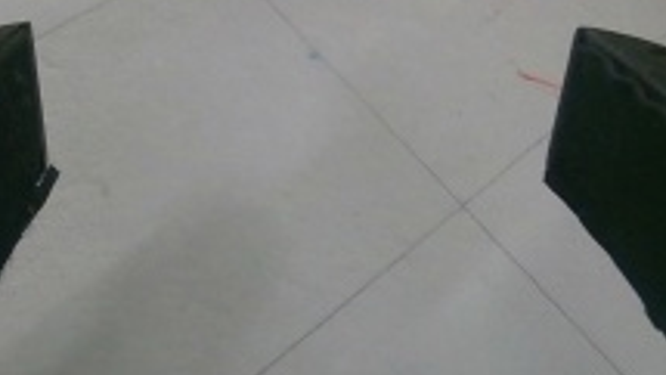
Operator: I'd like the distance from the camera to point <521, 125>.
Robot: 6.6 inches.
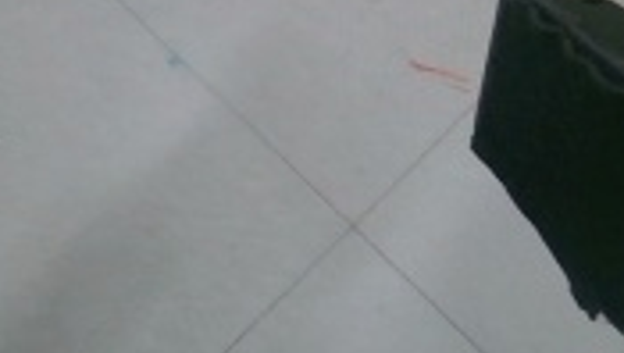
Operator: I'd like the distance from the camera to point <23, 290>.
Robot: 5.4 inches.
